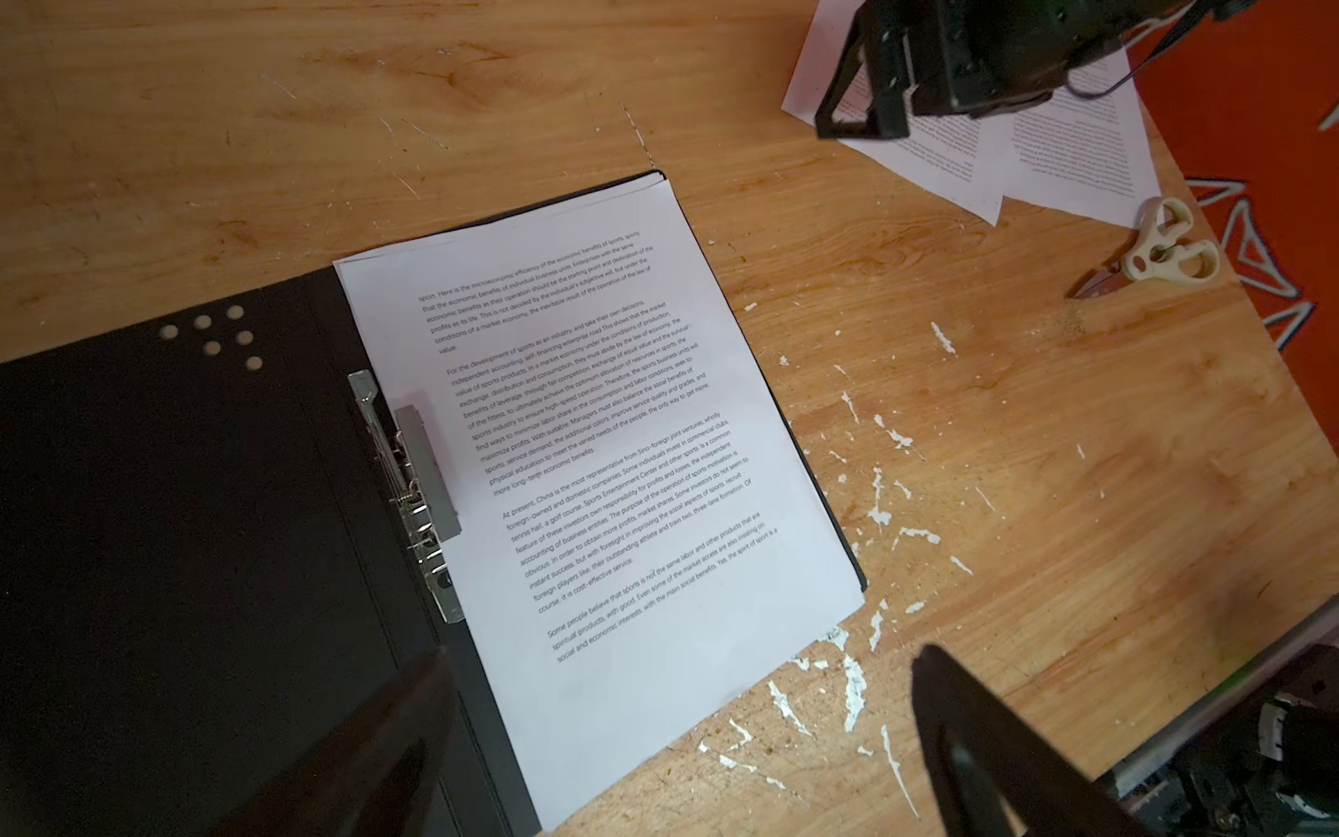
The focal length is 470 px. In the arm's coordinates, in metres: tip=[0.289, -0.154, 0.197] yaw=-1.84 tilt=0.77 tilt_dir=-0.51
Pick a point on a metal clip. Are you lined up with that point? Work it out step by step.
Metal clip: at (415, 471)
Spot straight below the gripper: (600, 593)
Offset right in the picture ≈ -0.101 m
Offset up in the picture ≈ 0.061 m
Picture right, in the arm's axes = (cos(yaw), sin(yaw)) = (cos(-1.84), sin(-1.84)) = (-0.266, -0.964)
Picture up, in the arm's axes = (-sin(yaw), cos(yaw)) = (0.964, -0.266)
Move = offset right × picture right + offset up × picture up = -0.101 × (-0.266, -0.964) + 0.061 × (0.964, -0.266) = (0.086, 0.081) m
Goal = tip + move = (0.289, -0.154) + (0.086, 0.081) = (0.375, -0.073) m
Distance to move = √(0.086² + 0.081²) = 0.118 m
Lined up (within 0.02 m)? 0.118 ≥ 0.02, so no
